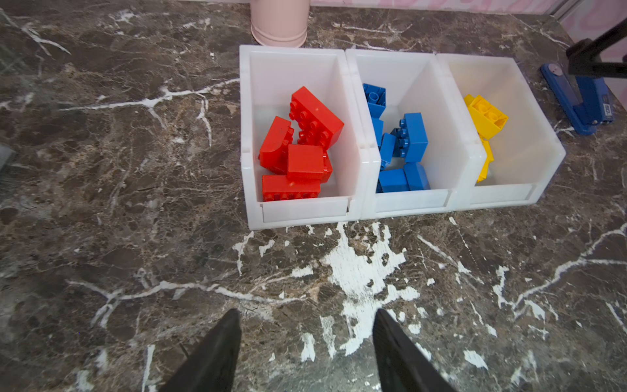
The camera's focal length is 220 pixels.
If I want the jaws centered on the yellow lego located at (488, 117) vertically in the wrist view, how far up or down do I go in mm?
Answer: up: 42 mm
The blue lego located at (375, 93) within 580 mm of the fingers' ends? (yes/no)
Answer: yes
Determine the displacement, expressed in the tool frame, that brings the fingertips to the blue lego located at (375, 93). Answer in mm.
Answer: right: 96 mm, up: 70 mm and forward: 255 mm
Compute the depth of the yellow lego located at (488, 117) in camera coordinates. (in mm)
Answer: 298 mm
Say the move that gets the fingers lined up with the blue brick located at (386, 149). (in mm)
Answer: right: 103 mm and up: 13 mm
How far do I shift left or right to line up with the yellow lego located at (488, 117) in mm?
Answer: right: 251 mm
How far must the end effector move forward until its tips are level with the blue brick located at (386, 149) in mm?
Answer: 205 mm
